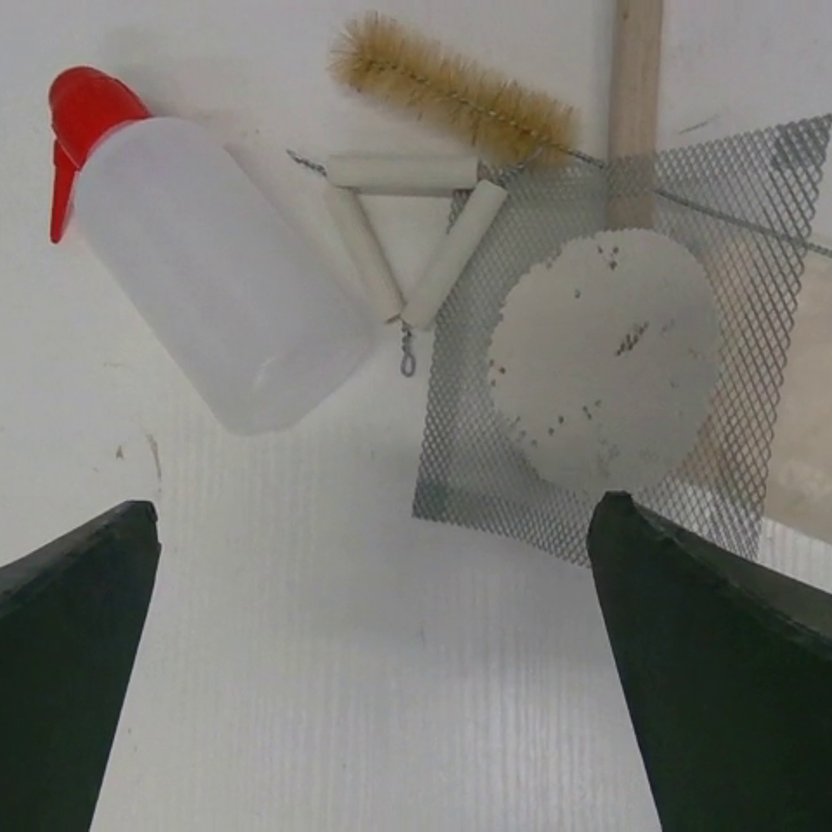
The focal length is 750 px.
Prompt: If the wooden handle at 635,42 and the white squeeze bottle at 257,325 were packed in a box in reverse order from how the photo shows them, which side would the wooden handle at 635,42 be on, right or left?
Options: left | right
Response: left

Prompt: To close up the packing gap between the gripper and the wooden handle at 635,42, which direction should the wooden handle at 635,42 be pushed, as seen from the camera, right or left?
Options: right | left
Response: left

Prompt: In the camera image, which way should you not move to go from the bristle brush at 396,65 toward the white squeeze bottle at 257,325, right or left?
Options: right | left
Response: right

